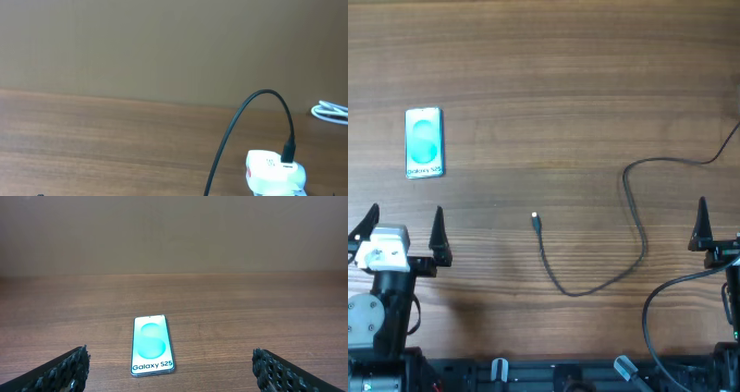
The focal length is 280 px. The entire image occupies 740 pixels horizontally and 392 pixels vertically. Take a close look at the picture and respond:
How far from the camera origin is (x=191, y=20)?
1.875ft

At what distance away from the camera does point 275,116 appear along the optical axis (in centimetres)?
61.4

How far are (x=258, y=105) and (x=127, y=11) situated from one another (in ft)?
1.149

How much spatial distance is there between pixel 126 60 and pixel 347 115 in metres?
0.499

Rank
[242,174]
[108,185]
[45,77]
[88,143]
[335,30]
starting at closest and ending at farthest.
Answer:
[108,185] < [242,174] < [88,143] < [335,30] < [45,77]

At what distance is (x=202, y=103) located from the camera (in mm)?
643

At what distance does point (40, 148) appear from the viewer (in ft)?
1.447

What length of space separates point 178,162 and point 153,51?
26.3cm

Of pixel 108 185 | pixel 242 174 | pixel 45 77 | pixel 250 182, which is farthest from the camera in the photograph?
pixel 45 77

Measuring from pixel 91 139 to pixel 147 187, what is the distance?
0.150 metres

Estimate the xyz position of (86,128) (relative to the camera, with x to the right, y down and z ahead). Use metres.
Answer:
(-0.155, 0.055, 0.506)

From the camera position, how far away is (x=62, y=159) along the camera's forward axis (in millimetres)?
417

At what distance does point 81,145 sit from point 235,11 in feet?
1.254

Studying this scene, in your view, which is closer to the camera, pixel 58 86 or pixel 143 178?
pixel 143 178

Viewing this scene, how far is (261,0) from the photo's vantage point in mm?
552

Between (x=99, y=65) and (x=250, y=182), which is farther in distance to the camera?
(x=99, y=65)

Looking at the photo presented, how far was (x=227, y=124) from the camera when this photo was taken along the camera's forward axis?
0.565m

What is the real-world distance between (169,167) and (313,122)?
0.368 meters

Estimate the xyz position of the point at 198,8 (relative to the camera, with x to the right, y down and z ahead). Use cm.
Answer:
(4.9, -17.7, 56.2)

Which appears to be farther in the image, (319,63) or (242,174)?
(319,63)

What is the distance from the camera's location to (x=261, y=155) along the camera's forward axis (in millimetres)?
357

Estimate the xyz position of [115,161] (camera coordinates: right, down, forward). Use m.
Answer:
(-0.088, 0.096, 0.423)

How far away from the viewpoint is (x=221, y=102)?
25.22 inches
